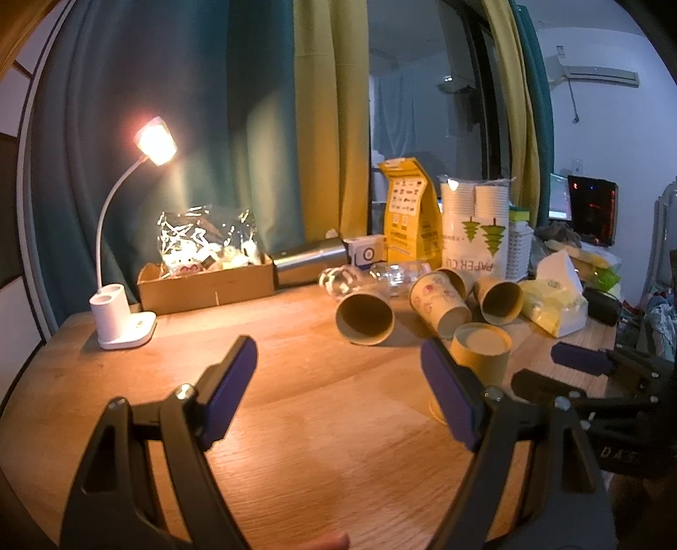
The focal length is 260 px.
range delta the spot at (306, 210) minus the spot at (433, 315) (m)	0.222
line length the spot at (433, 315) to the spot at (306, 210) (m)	0.353
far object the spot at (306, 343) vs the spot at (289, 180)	spot at (289, 180)
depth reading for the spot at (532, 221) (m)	0.943
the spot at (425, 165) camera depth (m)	1.463
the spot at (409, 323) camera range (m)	0.378
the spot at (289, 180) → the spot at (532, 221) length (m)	1.106
